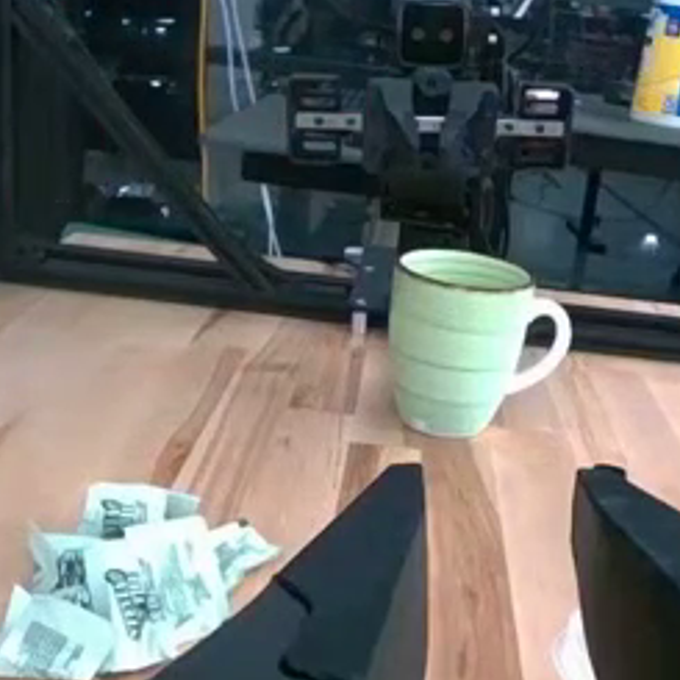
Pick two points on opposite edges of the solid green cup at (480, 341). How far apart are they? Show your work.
True span ~ 11.7 cm
Endpoints: (480, 256), (480, 431)
Apparent span = 431 - 256 = 175 px
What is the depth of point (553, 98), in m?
0.576
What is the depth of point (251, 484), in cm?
48.9
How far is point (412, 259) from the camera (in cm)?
58.9
